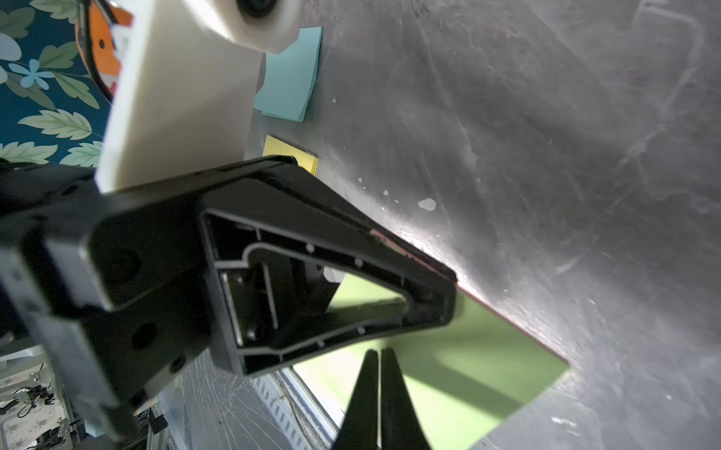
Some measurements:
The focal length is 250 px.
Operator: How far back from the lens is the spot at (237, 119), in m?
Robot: 0.098 m
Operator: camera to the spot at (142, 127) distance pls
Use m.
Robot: 0.071 m
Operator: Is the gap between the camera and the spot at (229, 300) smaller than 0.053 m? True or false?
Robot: false
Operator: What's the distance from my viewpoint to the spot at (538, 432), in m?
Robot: 0.159 m
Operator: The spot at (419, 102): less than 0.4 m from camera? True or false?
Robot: true
